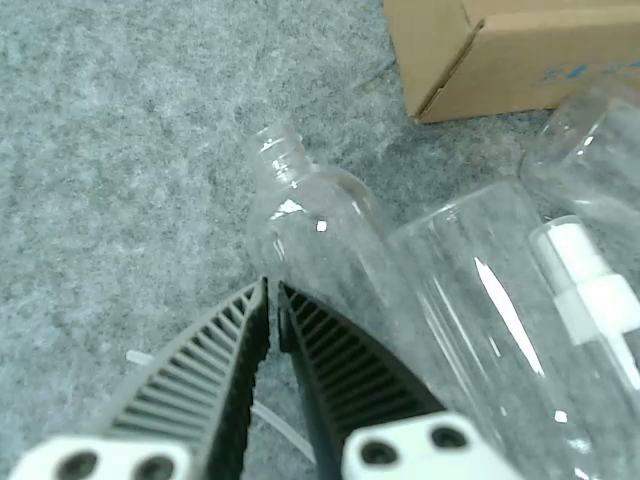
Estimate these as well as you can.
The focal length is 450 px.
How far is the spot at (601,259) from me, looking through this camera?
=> 0.154 m
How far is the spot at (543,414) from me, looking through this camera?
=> 0.147 m
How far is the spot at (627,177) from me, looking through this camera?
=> 0.160 m
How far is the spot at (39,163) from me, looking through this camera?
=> 0.160 m
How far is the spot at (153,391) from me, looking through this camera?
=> 0.091 m
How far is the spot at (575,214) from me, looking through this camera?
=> 0.166 m
